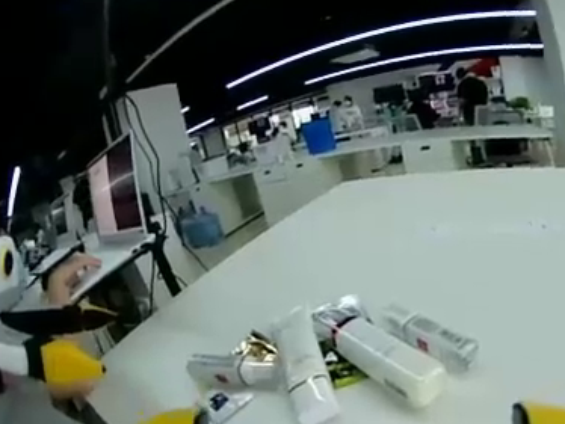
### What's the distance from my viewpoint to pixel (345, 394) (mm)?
265

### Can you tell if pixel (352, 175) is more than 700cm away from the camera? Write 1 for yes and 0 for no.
0

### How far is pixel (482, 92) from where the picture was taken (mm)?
3322

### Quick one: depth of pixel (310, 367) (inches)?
11.0

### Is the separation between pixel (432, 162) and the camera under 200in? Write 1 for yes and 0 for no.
1

